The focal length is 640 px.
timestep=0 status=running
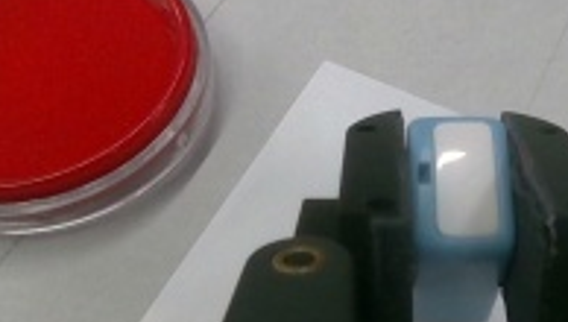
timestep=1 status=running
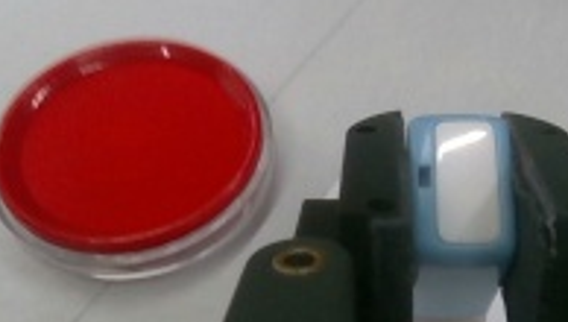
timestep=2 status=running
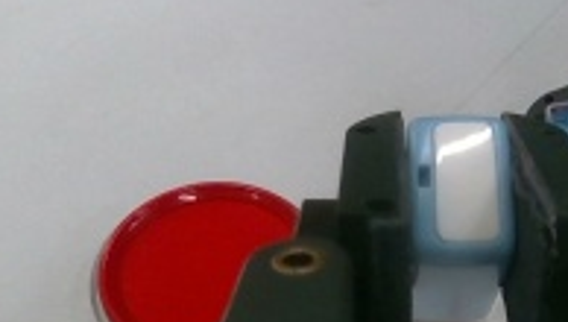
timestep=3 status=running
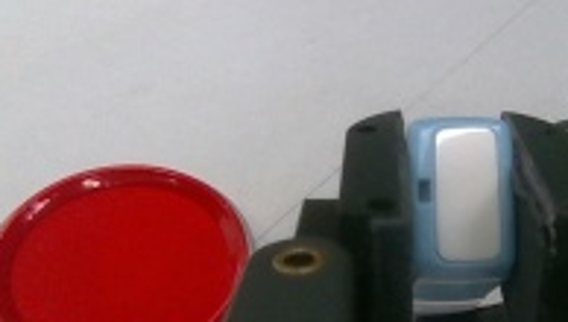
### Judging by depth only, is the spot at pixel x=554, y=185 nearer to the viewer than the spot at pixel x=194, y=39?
yes

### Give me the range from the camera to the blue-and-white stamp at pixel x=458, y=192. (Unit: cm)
9.7 centimetres, roughly.

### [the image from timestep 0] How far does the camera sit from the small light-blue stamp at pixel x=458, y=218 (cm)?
I'd say 9.4 centimetres.

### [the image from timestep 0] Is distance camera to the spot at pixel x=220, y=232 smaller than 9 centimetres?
no

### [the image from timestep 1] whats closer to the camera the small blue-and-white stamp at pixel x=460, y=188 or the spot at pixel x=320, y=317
That would be the spot at pixel x=320, y=317.

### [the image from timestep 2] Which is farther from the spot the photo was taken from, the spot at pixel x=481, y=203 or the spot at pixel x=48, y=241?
I think the spot at pixel x=48, y=241.

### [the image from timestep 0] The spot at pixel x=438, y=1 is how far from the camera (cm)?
Estimated at 18.6 centimetres.

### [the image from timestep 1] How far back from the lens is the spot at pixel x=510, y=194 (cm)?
About 9.6 centimetres from the camera.

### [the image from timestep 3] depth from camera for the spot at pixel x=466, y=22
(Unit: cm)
Maybe 33.1 centimetres.

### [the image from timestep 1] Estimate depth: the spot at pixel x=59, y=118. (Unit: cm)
20.6 centimetres.

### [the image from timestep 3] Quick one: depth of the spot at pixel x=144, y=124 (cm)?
26.6 centimetres or so.

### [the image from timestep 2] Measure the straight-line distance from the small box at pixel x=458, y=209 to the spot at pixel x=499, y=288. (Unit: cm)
Roughly 1.6 centimetres in a straight line.

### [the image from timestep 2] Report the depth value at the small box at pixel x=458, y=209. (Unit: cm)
The camera is 9.6 centimetres from the small box at pixel x=458, y=209.

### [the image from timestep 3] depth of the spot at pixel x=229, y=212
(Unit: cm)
Somewhere near 21.7 centimetres.

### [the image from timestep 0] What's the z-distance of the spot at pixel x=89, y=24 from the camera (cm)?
17.4 centimetres or so.

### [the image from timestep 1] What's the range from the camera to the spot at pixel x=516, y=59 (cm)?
Maybe 22.5 centimetres.

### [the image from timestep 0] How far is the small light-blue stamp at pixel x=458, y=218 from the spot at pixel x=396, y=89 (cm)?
Best guess: 8.0 centimetres.

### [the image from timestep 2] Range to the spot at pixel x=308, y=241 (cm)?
Looks like 8.3 centimetres.

